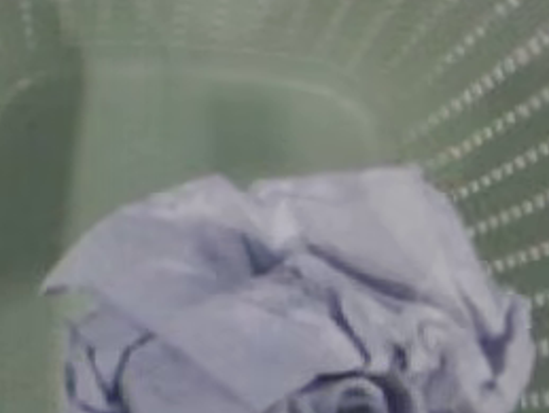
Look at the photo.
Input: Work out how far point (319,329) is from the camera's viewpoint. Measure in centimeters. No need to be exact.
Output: 10 centimeters
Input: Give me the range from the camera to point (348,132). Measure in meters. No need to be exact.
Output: 0.29 meters
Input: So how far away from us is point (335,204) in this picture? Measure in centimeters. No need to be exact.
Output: 12 centimeters
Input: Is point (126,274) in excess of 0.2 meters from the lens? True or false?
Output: false
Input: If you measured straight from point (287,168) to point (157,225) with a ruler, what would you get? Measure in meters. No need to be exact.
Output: 0.17 meters
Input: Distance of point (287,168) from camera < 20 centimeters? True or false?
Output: false
